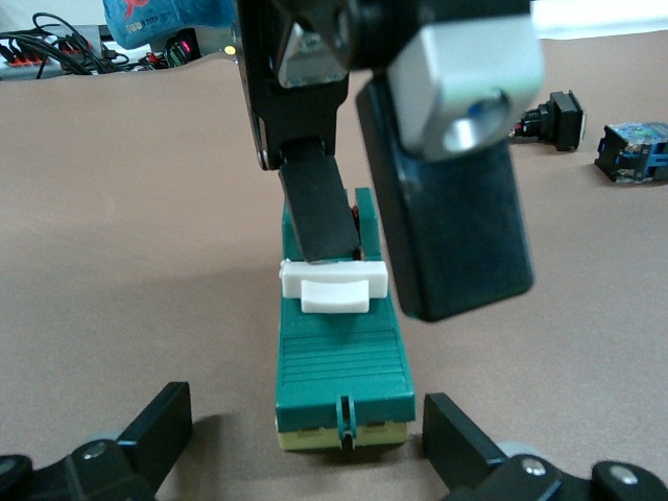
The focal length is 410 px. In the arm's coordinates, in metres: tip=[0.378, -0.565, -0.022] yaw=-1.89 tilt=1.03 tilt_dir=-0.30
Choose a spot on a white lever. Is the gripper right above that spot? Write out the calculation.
White lever: at (334, 288)
Spot straight below the gripper: (311, 407)
Gap right in the picture ≈ 0.012 m
Gap up in the picture ≈ 0.012 m
Picture right, in the arm's axes = (cos(yaw), sin(yaw)) = (cos(-1.89), sin(-1.89)) = (-0.314, -0.949)
Picture up, in the arm's axes = (-sin(yaw), cos(yaw)) = (0.949, -0.314)
Move = gap right × picture right + gap up × picture up = 0.012 × (-0.314, -0.949) + 0.012 × (0.949, -0.314) = (0.008, -0.015) m
New position = tip + move = (0.378, -0.565) + (0.008, -0.015) = (0.386, -0.580) m
Distance to move = √(0.008² + (-0.015)²) = 0.017 m
Lined up (within 0.02 m)? 0.017 < 0.02, so yes
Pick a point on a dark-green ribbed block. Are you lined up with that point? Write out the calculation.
Dark-green ribbed block: at (340, 354)
Spot straight below the gripper: (311, 407)
Gap right in the picture ≈ 0.013 m
Gap up in the picture ≈ -0.006 m (as if seen from straight overhead; perspective puts the point's pixel above the landing spot)
Picture right, in the arm's axes = (cos(yaw), sin(yaw)) = (cos(-1.89), sin(-1.89)) = (-0.314, -0.949)
Picture up, in the arm's axes = (-sin(yaw), cos(yaw)) = (0.949, -0.314)
Move = gap right × picture right + gap up × picture up = 0.013 × (-0.314, -0.949) + (-0.006) × (0.949, -0.314) = (-0.010, -0.010) m
New position = tip + move = (0.378, -0.565) + (-0.010, -0.010) = (0.368, -0.575) m
Distance to move = √((-0.010)² + (-0.010)²) = 0.014 m
Lined up (within 0.02 m)? 0.014 < 0.02, so yes
